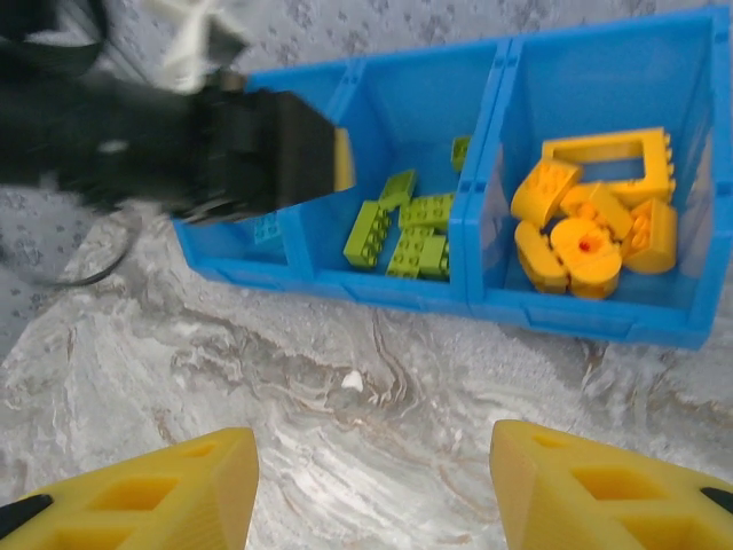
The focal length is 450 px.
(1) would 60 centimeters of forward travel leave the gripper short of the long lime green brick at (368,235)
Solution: No.
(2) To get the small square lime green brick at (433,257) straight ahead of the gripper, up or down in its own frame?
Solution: Down.
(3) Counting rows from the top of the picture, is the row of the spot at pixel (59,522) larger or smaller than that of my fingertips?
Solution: Larger.
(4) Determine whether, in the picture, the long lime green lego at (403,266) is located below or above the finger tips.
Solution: Above.
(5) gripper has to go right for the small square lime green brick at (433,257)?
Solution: Yes.
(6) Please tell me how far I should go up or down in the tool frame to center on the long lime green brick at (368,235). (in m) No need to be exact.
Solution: Down by 0.08 meters.
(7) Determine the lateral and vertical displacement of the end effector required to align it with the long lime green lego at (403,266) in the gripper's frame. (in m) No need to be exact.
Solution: Right by 0.03 meters, down by 0.10 meters.
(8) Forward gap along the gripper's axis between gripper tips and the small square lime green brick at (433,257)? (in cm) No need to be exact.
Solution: 30 centimeters.
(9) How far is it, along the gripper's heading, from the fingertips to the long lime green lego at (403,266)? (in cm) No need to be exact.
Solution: 31 centimeters.
